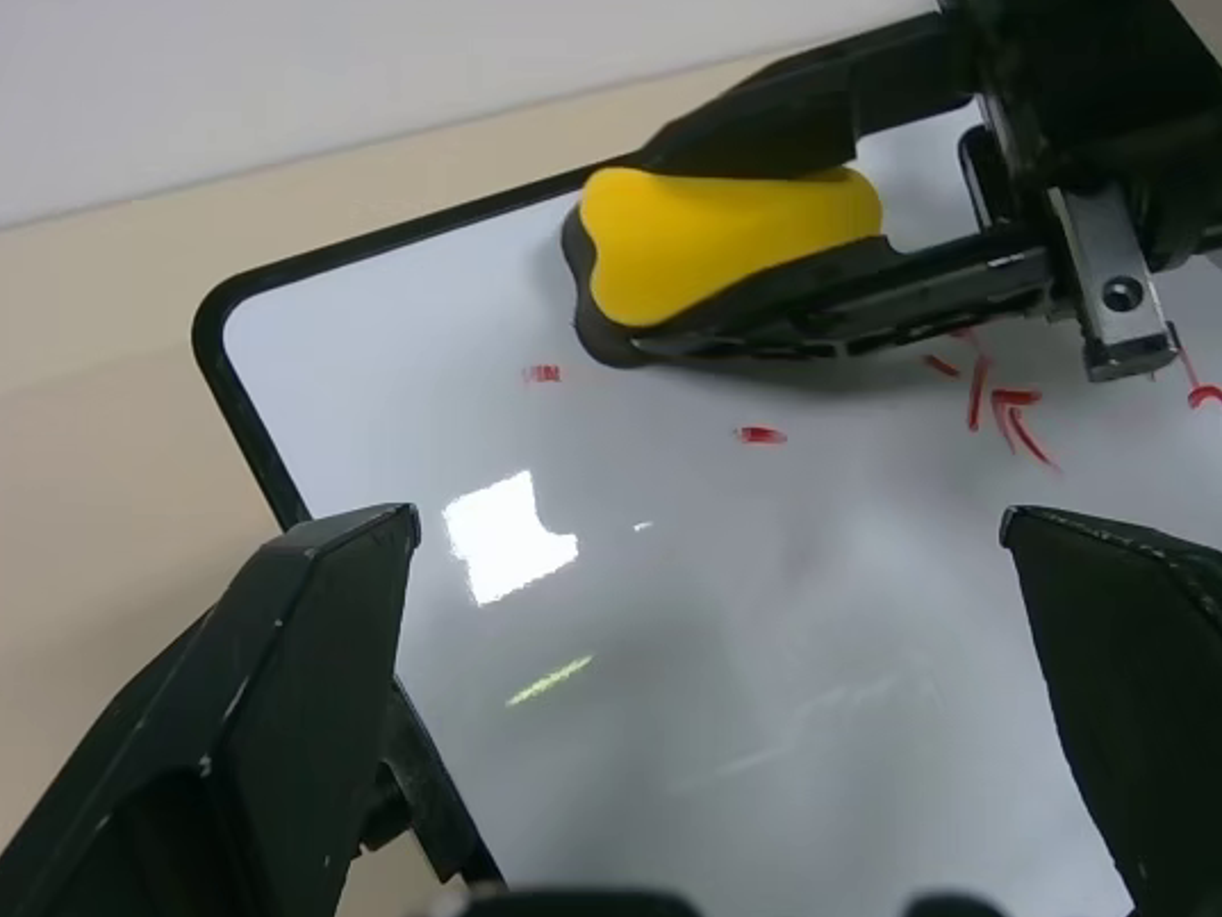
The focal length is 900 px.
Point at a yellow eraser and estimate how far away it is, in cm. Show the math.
Location: (756, 228)
Endpoints: (592, 248), (840, 248)
Size in pixels = 840 - 592 = 248 px
Real size: about 4.5 cm
Depth = focal length * real size / size in pixels = 900 * 4.5 / 248 = 16.3 cm
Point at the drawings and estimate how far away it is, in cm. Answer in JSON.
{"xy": [1004, 397], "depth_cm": 19.2}
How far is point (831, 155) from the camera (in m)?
0.17
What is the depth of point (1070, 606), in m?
0.09
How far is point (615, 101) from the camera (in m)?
0.28
